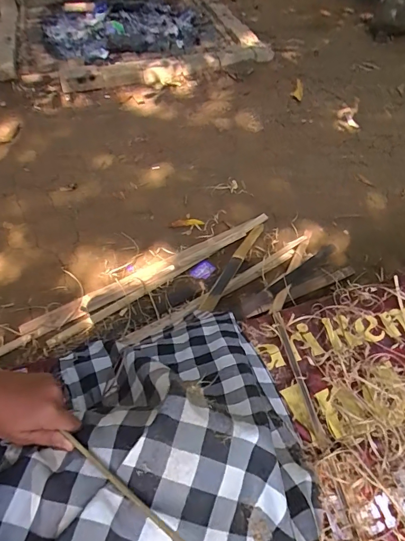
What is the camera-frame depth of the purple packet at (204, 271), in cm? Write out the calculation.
Edges: (208, 260), (191, 277)
Actual span parallel to the image plane: about 8.4 cm
Apparent span = sqrt((208 - 191)^2 + (277 - 260)^2) = 24 px
Focal length: about 390 px
Depth = focal length * actual span / apparent span = 390 * 8.4 / 24 = 136.5 cm
